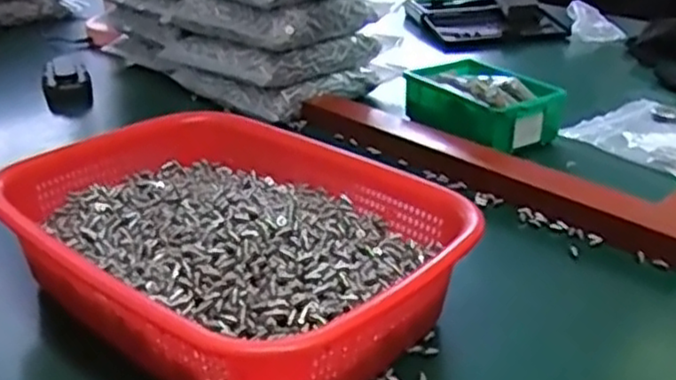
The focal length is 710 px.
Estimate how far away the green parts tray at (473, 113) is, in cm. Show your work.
Edges: (403, 76), (559, 126)
Actual size ≈ 16.8 cm
Size in the image = √((559 - 403)² + (126 - 76)²) = 164 px
Distance from the camera = focal length · actual size / size in the image = 710 · 16.8 / 164 = 72.7 cm
